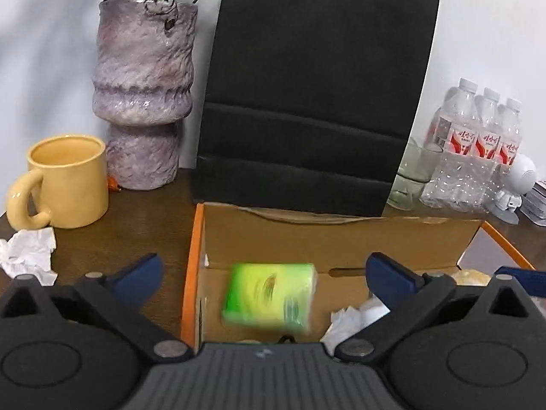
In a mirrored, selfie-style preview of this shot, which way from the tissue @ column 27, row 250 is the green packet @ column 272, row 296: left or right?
left
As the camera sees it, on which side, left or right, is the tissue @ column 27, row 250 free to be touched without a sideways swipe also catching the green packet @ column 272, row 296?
left
